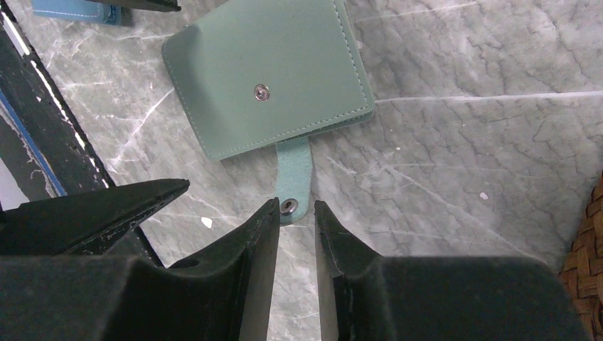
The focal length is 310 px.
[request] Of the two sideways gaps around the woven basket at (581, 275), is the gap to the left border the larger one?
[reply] yes
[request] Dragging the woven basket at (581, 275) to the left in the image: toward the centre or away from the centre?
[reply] toward the centre
